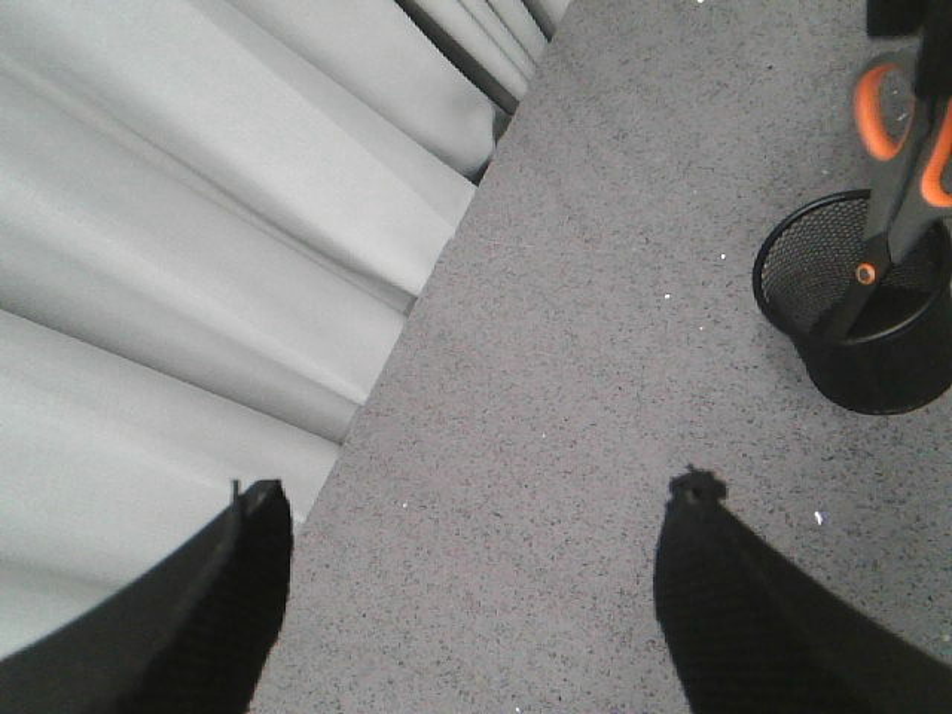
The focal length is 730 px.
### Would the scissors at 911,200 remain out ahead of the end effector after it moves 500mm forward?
no

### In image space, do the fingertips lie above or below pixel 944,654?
In the frame, the fingertips are above pixel 944,654.

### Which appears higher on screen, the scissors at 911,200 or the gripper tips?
In the photo, the scissors at 911,200 appears higher than the gripper tips.

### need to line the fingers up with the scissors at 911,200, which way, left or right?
Looks like right.

